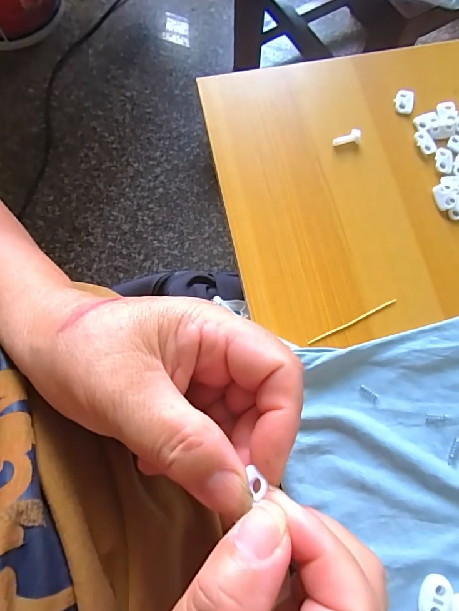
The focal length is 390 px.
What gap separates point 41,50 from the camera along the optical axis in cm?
100.0

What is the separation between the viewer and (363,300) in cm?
24.0

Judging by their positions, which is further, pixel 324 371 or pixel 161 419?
pixel 324 371

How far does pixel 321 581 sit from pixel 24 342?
13.6 cm

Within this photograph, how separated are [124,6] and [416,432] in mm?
1223

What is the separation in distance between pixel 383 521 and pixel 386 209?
7.36 inches

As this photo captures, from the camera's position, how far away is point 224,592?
109mm

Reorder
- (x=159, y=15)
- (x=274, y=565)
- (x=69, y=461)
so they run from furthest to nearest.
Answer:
1. (x=159, y=15)
2. (x=69, y=461)
3. (x=274, y=565)

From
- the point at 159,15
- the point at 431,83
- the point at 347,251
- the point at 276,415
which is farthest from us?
the point at 159,15

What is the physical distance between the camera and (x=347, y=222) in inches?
9.96

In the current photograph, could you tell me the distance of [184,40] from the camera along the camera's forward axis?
99.7cm

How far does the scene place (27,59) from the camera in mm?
1006

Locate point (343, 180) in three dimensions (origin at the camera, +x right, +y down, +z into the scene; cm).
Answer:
(7.8, -8.5, 26.3)

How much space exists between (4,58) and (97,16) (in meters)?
0.26

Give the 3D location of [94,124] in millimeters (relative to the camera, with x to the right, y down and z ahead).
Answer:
(-317, -430, 932)

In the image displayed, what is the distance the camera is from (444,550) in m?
0.20

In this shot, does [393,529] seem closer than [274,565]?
No

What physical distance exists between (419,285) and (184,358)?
0.17m

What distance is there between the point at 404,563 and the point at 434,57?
1.100 ft

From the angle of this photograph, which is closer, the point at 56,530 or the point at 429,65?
the point at 56,530

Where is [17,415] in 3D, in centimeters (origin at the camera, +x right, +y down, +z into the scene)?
(-8.3, 4.3, 15.6)

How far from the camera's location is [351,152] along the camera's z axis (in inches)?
10.59

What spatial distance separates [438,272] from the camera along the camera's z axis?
0.25 m
